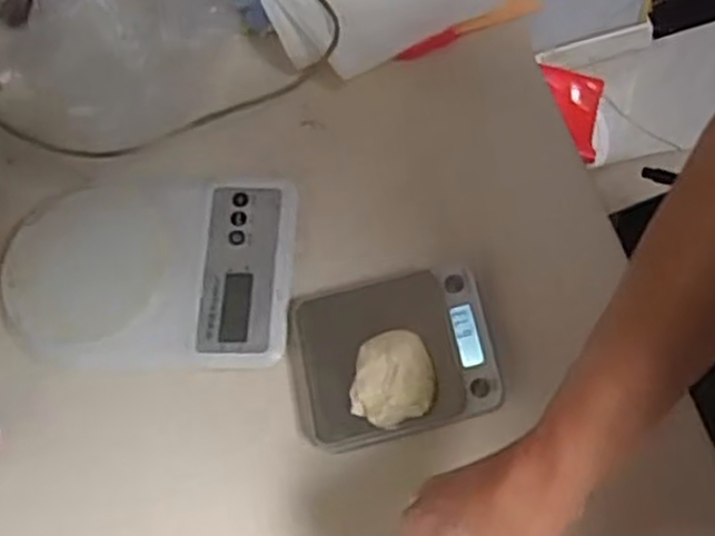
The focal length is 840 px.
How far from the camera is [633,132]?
4.972 ft

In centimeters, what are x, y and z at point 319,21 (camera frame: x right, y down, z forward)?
(-2.4, -18.0, 61.7)

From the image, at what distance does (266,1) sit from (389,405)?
313 mm

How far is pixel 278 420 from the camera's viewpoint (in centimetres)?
60.8

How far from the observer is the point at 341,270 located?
63.9 cm

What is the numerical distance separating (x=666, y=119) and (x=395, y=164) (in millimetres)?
1045

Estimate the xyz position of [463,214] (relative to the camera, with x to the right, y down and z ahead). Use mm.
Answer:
(84, -43, 649)

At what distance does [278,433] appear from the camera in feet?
1.991

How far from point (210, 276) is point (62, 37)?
0.210 metres

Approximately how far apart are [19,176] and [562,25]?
100.2 cm

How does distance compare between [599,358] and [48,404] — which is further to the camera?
[48,404]

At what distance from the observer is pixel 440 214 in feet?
2.132

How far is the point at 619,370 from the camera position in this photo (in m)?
0.356

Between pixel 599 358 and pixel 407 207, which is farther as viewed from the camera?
pixel 407 207

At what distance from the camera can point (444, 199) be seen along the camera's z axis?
0.652 metres

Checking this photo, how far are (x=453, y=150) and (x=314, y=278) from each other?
0.147 m

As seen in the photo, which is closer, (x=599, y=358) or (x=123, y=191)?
(x=599, y=358)

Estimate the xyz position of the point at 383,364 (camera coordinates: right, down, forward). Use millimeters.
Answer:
(19, 60, 543)

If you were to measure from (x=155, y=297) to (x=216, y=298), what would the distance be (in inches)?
1.63

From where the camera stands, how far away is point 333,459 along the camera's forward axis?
1.940 feet

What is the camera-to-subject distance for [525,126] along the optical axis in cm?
65.1
